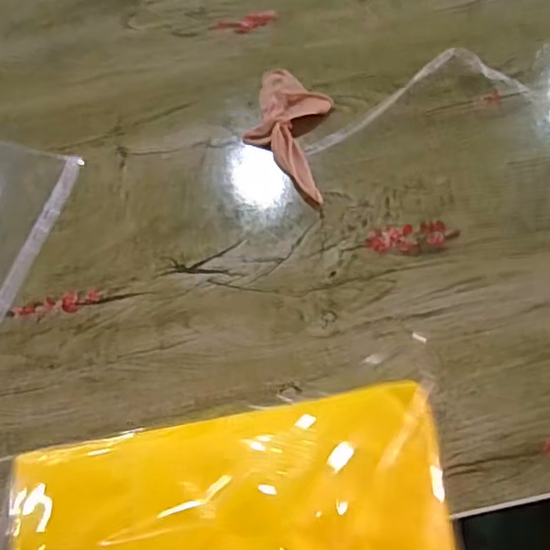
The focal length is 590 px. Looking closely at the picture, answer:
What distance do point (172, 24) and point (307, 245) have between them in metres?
0.293

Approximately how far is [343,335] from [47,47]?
424 millimetres

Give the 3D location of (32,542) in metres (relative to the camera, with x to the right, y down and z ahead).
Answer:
(-0.126, 0.139, 0.303)

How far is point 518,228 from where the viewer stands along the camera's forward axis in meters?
0.497

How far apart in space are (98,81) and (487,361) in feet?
1.458

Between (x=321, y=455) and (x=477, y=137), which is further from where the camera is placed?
(x=477, y=137)

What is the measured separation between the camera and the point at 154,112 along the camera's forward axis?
569 mm

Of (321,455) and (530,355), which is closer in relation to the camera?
(321,455)

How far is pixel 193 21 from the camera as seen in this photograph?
2.027ft

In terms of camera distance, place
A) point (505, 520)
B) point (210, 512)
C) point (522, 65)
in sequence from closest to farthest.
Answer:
point (210, 512)
point (522, 65)
point (505, 520)

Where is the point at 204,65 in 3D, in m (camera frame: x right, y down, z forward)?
(-0.070, -0.207, 0.591)

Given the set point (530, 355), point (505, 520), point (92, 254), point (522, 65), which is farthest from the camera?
point (505, 520)

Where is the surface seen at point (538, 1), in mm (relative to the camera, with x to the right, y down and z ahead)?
(267, -276, 605)

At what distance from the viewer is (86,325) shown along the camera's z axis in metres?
0.474

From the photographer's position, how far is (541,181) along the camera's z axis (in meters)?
0.516

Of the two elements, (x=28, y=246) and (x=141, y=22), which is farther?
(x=141, y=22)

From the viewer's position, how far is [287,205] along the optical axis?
510mm

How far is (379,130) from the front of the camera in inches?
21.41

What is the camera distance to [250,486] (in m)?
0.309

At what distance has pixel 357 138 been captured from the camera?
53.8 centimetres

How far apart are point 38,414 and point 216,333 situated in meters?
0.146

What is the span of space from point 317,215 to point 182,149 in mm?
140

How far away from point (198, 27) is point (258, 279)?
296mm
